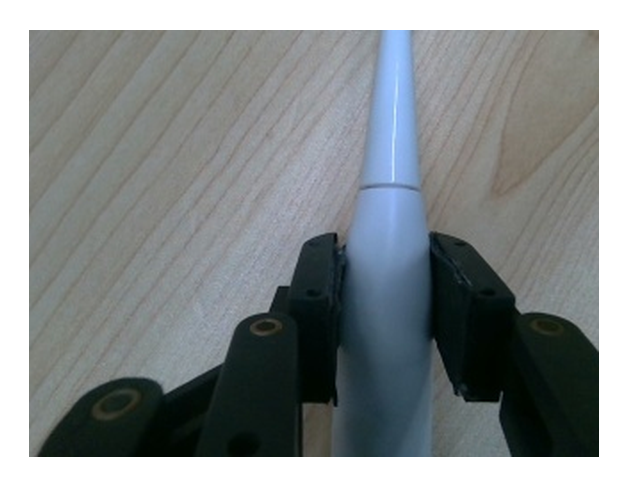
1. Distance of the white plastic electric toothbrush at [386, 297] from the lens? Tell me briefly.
8.4 centimeters from the camera.
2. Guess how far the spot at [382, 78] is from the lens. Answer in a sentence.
It's 9.7 centimeters away.
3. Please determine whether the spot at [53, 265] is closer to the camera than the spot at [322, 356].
no
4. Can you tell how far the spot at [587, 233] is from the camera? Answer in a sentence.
It's roughly 10.7 centimeters from the lens.
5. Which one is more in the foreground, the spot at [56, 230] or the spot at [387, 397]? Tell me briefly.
the spot at [387, 397]
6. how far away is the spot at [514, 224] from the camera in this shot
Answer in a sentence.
The camera is 10.9 centimeters from the spot at [514, 224].
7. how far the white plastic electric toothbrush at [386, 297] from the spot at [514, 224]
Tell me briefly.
Estimated: 5.3 centimeters.
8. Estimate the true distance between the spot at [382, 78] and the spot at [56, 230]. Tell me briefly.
Straight line: 10.4 centimeters.
